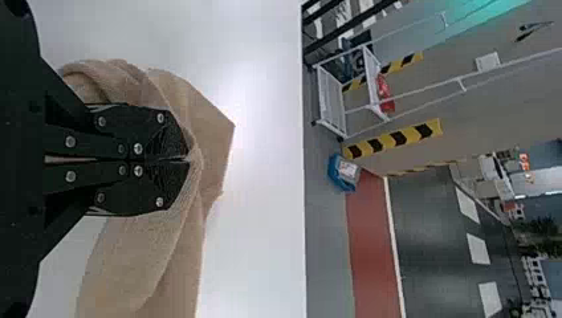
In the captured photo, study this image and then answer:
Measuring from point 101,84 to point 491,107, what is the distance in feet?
7.037

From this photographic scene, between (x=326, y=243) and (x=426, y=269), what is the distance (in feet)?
6.880

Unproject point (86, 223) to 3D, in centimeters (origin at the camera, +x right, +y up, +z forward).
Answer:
(-22.0, -7.3, 31.6)

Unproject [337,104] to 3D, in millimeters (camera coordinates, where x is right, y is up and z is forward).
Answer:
(450, 467, 2494)

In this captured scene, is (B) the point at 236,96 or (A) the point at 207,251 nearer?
(A) the point at 207,251

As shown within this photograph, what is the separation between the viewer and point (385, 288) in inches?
98.85

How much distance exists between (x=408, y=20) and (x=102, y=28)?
8.509 ft

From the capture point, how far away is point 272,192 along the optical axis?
54.6 centimetres

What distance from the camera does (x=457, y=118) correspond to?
1938 millimetres

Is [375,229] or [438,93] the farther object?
[375,229]

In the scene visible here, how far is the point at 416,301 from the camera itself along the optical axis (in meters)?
2.959

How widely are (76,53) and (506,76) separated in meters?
2.220

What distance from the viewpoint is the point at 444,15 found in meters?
2.119

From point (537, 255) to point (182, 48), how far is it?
572.65 inches

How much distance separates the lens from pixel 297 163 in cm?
62.7

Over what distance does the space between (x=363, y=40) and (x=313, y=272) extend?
2111 mm

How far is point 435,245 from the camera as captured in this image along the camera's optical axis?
12.812 feet

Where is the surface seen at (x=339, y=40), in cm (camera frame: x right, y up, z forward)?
(59.5, 128.1, 312.7)

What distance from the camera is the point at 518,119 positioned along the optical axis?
6.191 feet

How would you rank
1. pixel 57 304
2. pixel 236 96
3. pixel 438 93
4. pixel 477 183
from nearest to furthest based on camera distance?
pixel 57 304
pixel 236 96
pixel 438 93
pixel 477 183

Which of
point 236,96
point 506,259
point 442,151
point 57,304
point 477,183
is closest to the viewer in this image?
point 57,304

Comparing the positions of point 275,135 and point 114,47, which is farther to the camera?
point 275,135

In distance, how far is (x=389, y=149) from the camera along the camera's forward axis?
7.608 ft
